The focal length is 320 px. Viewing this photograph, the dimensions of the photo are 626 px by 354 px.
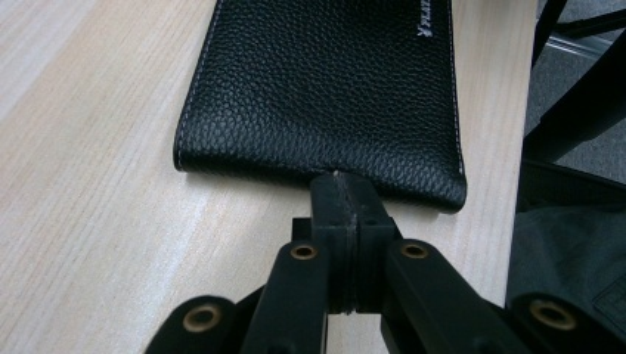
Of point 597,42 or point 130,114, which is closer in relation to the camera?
point 130,114

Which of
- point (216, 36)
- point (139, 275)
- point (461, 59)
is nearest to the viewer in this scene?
point (139, 275)

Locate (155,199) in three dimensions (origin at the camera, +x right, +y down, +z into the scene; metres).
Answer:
(-0.056, 0.008, 0.114)

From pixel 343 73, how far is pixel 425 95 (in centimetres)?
3.4

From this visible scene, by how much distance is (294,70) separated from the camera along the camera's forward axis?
0.392ft

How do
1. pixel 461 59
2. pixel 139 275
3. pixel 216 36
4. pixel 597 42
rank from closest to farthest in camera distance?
pixel 139 275 < pixel 216 36 < pixel 461 59 < pixel 597 42

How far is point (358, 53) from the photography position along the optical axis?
0.428 feet

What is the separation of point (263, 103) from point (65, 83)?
0.08 m

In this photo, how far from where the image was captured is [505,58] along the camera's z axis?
0.15 metres

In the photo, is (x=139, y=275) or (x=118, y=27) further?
(x=118, y=27)

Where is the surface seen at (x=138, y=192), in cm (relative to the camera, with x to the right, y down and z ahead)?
(-6.3, 0.5, 11.5)

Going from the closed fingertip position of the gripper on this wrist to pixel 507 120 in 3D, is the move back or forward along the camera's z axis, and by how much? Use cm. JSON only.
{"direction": "forward", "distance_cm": 2.7}

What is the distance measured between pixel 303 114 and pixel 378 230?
0.205ft

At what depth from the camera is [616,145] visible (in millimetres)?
694

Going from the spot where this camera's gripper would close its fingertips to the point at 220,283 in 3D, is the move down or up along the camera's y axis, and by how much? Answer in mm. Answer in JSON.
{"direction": "down", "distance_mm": 28}

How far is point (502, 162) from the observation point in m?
0.13

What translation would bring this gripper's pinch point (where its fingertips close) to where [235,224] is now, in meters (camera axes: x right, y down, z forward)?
(-0.037, 0.009, 0.000)

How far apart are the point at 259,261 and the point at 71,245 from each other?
0.06 meters

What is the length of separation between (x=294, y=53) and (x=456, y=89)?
6.9cm

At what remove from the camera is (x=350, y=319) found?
0.10 m

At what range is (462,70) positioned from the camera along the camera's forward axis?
14.8 cm

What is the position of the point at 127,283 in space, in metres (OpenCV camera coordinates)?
(-0.061, 0.035, 0.104)

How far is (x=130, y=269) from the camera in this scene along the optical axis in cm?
10.6

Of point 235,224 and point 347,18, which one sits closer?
point 235,224

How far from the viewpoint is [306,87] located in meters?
0.12

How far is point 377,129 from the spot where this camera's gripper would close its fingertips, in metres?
0.03

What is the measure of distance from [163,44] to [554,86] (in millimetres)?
871
